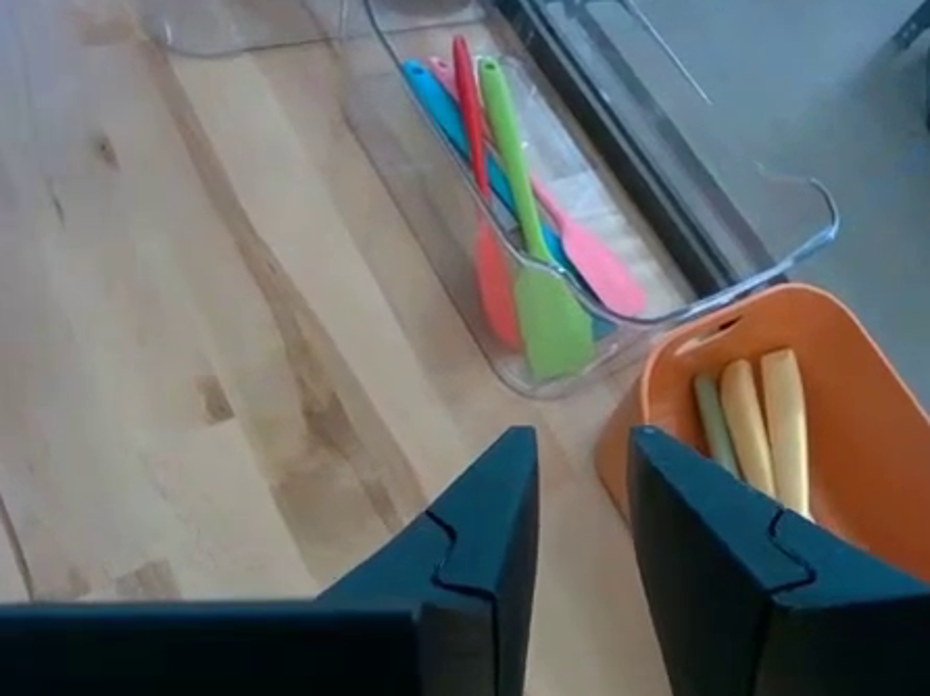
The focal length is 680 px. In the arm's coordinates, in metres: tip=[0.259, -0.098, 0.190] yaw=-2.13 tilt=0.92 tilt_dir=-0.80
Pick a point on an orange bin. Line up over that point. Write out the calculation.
Orange bin: at (901, 503)
Where the gripper would land: (405, 628)
Error right in the picture ≈ 0.242 m
Error up in the picture ≈ 0.064 m
Picture right, in the arm's axes = (cos(yaw), sin(yaw)) = (cos(-2.13), sin(-2.13)) = (-0.531, -0.848)
Picture up, in the arm's axes = (-sin(yaw), cos(yaw)) = (0.848, -0.531)
Move = error right × picture right + error up × picture up = 0.242 × (-0.531, -0.848) + 0.064 × (0.848, -0.531) = (-0.074, -0.239) m
New position = tip + move = (0.259, -0.098) + (-0.074, -0.239) = (0.185, -0.337) m
Distance to move = √((-0.074)² + (-0.239)²) = 0.250 m
Lined up before the move (within 0.02 m)? 0.250 ≥ 0.02, so no
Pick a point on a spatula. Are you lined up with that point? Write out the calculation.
Spatula: at (555, 319)
Where the gripper would land: (405, 628)
Error right in the picture ≈ 0.065 m
Error up in the picture ≈ 0.156 m
Picture right, in the arm's axes = (cos(yaw), sin(yaw)) = (cos(-2.13), sin(-2.13)) = (-0.531, -0.848)
Picture up, in the arm's axes = (-sin(yaw), cos(yaw)) = (0.848, -0.531)
Move = error right × picture right + error up × picture up = 0.065 × (-0.531, -0.848) + 0.156 × (0.848, -0.531) = (0.098, -0.138) m
New position = tip + move = (0.259, -0.098) + (0.098, -0.138) = (0.357, -0.236) m
Distance to move = √(0.098² + (-0.138)²) = 0.169 m
Lined up (within 0.02 m)? 0.169 ≥ 0.02, so no
